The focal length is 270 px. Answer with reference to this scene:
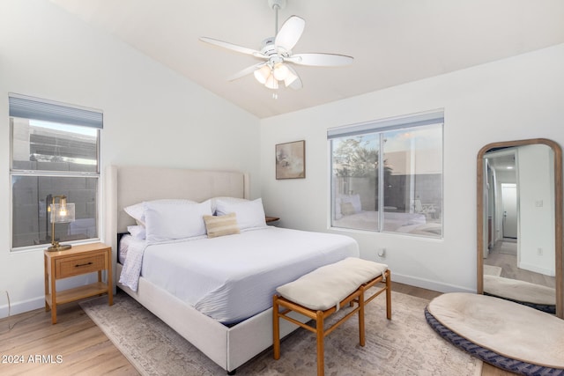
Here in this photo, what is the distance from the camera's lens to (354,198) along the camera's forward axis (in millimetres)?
3834

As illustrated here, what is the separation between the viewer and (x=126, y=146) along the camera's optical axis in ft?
10.5

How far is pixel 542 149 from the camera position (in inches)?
95.3

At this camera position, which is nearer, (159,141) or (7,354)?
(7,354)

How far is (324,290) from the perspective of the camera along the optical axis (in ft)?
5.83

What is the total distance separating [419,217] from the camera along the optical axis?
3.29 m

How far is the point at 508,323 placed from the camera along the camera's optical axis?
209 centimetres

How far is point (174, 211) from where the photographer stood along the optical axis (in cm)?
287

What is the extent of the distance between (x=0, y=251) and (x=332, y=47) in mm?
3581

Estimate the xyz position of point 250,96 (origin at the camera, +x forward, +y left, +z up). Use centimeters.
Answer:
(401, 46, 134)

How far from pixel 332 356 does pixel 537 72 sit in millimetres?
2937

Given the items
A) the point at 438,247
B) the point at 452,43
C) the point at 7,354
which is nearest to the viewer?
the point at 7,354

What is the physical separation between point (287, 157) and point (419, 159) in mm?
1854

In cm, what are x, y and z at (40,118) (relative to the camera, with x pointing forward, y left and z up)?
(264, 233, 67)

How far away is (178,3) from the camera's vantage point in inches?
98.3

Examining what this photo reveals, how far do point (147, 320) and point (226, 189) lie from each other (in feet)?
6.88

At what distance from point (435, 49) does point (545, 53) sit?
88cm

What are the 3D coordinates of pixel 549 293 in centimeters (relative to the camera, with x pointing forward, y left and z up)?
(237, -230, -91)

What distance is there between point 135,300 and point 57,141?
181 cm

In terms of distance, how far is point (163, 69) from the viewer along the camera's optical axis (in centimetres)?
353

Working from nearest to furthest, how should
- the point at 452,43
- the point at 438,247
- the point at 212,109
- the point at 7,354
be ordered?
1. the point at 7,354
2. the point at 452,43
3. the point at 438,247
4. the point at 212,109

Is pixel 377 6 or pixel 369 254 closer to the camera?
pixel 377 6
